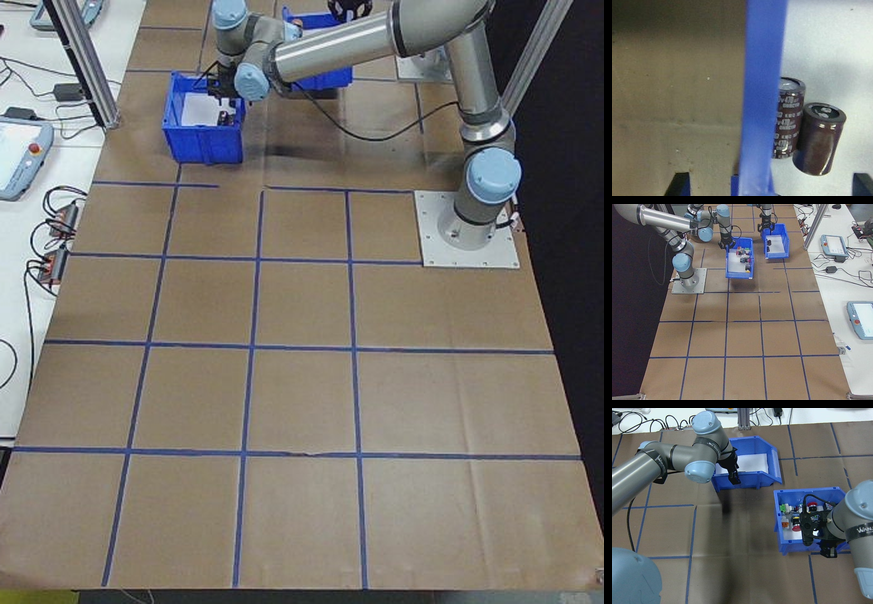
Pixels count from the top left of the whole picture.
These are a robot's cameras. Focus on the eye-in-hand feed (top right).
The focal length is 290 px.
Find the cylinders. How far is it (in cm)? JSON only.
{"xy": [818, 139], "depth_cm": 21.8}
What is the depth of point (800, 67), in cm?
22.6
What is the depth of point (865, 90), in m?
0.236
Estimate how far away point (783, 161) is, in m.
0.259
